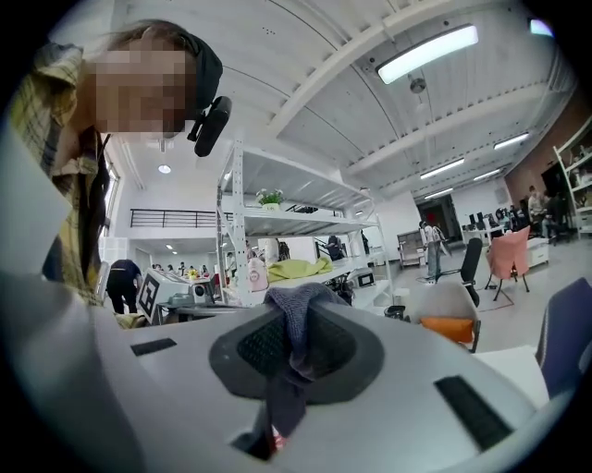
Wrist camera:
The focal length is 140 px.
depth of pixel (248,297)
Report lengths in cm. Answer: About 57.1 cm
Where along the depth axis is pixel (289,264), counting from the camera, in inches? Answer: About 39.6 in
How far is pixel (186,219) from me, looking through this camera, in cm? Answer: About 535.5 cm
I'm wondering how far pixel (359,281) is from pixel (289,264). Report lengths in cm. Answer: About 115.9 cm
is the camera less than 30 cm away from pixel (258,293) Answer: Nope
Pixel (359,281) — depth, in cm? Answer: About 168.6 cm
